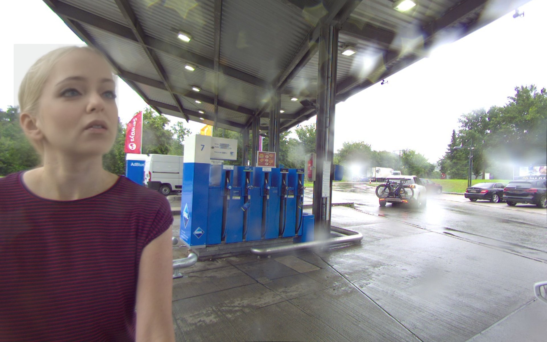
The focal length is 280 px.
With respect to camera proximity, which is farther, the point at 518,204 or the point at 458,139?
the point at 458,139

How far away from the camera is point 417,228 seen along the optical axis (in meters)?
7.72

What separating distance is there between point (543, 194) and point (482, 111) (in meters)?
39.8

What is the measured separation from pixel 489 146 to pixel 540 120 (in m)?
6.64

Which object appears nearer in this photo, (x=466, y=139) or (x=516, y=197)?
(x=516, y=197)

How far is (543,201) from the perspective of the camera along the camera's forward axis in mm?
16503

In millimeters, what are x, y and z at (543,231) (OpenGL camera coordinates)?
(7527, -1573, -7882)

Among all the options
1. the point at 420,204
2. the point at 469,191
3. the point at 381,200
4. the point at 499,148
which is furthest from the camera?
the point at 499,148

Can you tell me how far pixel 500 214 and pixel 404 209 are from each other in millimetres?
3505

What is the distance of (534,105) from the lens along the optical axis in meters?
40.9

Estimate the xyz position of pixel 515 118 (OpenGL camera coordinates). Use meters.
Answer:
(35.95, 7.80, -41.97)

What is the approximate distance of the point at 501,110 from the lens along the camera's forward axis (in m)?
43.2

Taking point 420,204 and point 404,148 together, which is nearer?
point 420,204

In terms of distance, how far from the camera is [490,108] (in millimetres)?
43619

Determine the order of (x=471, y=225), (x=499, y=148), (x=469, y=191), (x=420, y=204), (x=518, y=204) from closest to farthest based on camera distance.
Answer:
(x=471, y=225) → (x=420, y=204) → (x=518, y=204) → (x=469, y=191) → (x=499, y=148)

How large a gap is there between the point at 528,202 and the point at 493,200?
1.81 metres

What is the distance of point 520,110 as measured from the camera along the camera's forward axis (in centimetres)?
4555

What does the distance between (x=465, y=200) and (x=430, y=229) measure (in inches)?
540

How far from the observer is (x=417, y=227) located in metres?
7.86

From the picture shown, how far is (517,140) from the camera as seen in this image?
43465mm

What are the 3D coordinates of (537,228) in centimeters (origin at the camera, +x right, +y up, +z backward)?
(777, -158, -833)

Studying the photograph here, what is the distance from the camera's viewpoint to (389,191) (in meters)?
13.0

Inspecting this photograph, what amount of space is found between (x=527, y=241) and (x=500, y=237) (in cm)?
60
